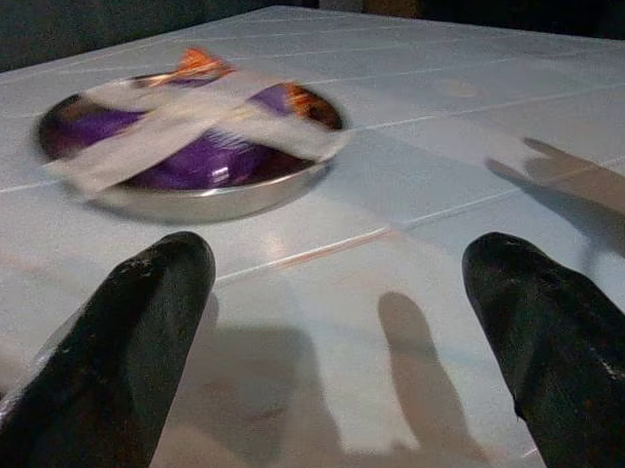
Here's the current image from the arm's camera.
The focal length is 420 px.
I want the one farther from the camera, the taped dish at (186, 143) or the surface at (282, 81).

the surface at (282, 81)

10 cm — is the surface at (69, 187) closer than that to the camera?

no

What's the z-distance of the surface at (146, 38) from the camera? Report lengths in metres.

~0.536 m

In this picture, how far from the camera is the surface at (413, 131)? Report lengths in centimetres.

~31.3 cm

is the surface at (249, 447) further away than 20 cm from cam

no

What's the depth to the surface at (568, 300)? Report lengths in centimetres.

~6.9 cm

